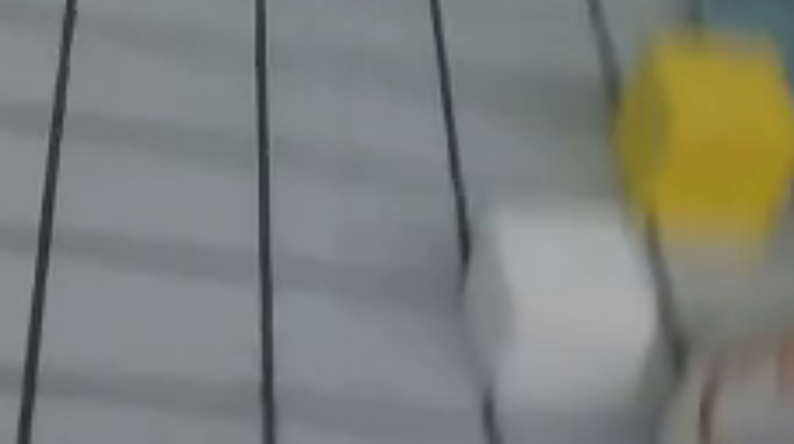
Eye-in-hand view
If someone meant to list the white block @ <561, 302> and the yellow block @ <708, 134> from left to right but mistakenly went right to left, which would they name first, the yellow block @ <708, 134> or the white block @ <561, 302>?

The yellow block.

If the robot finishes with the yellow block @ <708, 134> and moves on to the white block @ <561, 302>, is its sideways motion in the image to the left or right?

Left.

